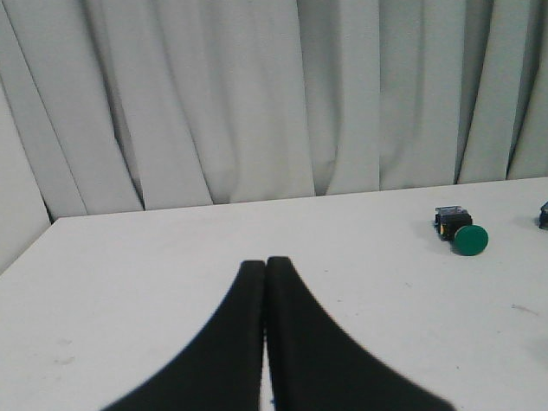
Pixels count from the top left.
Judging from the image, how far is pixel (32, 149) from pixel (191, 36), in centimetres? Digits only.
30.6
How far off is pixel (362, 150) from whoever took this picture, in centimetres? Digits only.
65.1
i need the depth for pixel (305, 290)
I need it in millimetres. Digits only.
101
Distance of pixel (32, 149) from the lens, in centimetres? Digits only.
65.7
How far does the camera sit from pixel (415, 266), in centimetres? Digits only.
49.8
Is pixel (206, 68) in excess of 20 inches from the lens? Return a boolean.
true
